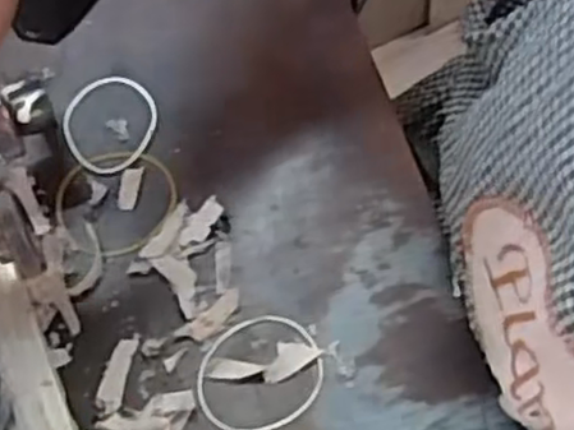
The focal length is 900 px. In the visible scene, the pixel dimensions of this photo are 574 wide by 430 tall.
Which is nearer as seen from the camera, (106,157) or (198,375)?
(198,375)

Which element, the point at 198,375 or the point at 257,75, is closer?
the point at 198,375

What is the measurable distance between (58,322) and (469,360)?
0.181 m

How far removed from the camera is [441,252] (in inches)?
16.21

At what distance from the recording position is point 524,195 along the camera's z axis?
28.6 cm

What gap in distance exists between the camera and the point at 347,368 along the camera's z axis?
0.389 meters

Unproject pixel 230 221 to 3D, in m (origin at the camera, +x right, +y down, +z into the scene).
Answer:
(-0.026, 0.003, 0.412)

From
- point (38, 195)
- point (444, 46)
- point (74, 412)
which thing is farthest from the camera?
point (444, 46)

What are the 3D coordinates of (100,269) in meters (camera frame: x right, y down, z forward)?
(-0.084, 0.025, 0.404)

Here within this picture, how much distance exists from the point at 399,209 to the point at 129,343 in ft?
0.447

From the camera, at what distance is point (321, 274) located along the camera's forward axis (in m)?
0.405

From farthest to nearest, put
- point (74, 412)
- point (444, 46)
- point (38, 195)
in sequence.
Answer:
point (444, 46), point (38, 195), point (74, 412)

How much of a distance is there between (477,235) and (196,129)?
0.533ft

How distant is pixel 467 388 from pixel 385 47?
99.0 cm

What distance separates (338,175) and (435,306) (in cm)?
7.6

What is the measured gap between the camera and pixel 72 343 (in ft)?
1.285

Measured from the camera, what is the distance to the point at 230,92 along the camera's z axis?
444mm

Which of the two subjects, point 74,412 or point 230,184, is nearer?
point 74,412

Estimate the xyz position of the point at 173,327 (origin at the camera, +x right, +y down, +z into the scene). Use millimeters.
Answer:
(-50, 49, 394)

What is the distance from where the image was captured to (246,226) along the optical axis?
0.412 metres

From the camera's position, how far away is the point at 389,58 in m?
1.338

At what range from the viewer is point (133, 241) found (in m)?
0.410

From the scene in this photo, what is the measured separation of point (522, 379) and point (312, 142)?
0.555 ft
